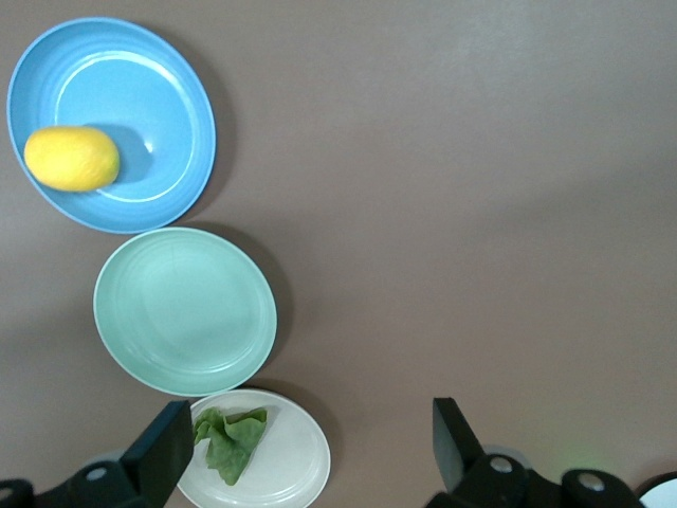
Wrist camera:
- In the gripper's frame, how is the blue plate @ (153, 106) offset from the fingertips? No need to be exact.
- left by 17 cm, up by 18 cm and forward by 26 cm
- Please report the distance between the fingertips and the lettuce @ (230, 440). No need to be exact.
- around 38 cm
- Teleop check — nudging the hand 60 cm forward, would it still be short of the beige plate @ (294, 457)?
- no
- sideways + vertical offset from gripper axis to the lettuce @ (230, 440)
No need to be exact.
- left by 12 cm and down by 20 cm
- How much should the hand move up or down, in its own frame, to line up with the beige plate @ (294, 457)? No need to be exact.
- down by 23 cm
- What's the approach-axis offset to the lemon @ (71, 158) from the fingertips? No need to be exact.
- around 23 cm
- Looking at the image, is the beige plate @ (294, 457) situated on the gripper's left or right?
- left
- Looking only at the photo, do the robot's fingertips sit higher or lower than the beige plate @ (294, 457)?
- higher
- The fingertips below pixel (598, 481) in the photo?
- no
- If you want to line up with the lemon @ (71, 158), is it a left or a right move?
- left
